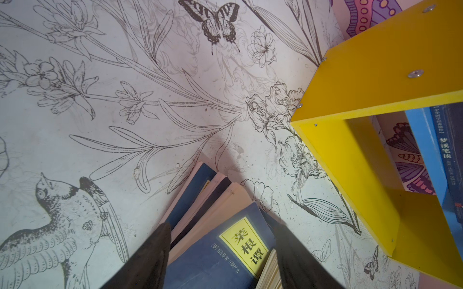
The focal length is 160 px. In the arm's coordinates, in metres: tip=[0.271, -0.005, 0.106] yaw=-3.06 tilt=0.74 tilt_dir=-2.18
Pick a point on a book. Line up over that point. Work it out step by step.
Book: at (224, 261)
Spot straight below the gripper: (179, 200)
Error right in the image ≈ 0.040 m
Error up in the image ≈ -0.055 m
Image right, in the arm's axes = (cos(yaw), sin(yaw)) = (cos(-3.06), sin(-3.06)) = (-0.997, -0.082)
Image up, in the arm's axes = (-sin(yaw), cos(yaw)) = (0.082, -0.997)
Move = error right × image right + error up × image up = 0.040 × (-0.997, -0.082) + (-0.055) × (0.082, -0.997) = (-0.044, 0.052) m
Goal = tip + move = (0.271, -0.005) + (-0.044, 0.052) = (0.227, 0.047) m
Distance to move = √((-0.044)² + 0.052²) = 0.068 m
Already lined up (within 0.02 m)? 0.068 ≥ 0.02, so no
